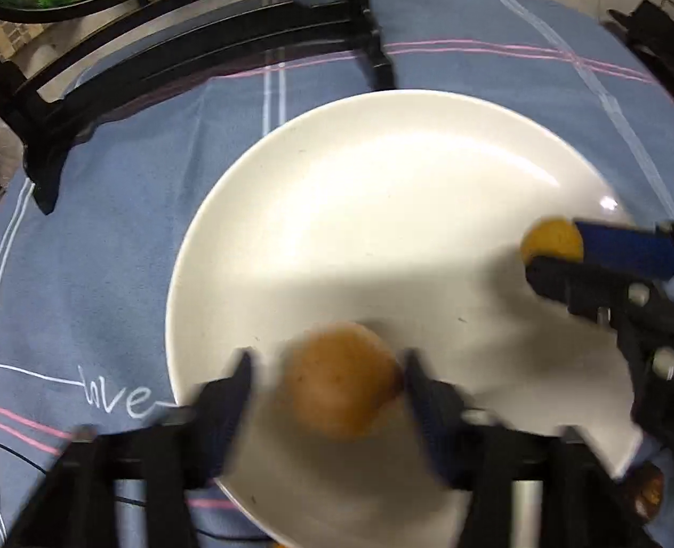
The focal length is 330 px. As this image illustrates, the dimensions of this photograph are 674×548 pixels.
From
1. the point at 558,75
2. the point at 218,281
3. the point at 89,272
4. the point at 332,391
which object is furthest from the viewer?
the point at 558,75

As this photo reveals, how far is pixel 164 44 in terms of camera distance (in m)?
0.203

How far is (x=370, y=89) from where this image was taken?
9.17 inches

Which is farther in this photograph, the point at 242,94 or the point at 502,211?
the point at 242,94

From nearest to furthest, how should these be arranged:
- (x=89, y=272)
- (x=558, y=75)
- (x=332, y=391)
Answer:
(x=332, y=391) < (x=89, y=272) < (x=558, y=75)

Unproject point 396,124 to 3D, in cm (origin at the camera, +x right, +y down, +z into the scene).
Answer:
(3.6, -9.0, 18.2)

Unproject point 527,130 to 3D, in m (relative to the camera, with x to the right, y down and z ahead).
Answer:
(0.118, -0.088, 0.164)

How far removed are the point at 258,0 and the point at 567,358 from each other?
49.8 centimetres

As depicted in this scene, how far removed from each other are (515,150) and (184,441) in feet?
0.701

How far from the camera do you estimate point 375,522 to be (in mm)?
111

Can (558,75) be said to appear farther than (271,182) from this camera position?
Yes

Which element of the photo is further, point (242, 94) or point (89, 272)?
point (242, 94)

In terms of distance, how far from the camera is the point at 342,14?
216 mm

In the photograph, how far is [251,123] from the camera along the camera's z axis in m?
0.225

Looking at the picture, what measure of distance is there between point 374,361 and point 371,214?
9.4cm

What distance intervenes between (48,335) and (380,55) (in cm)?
33.3

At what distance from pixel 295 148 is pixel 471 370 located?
150 millimetres

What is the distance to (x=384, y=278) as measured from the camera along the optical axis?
0.533 feet

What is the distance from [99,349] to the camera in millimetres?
158

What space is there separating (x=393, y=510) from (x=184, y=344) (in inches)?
4.72

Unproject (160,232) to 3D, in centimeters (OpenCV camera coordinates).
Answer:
(-11.3, -2.6, 18.7)

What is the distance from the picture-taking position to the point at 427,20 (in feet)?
0.846

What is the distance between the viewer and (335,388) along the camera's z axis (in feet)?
0.317
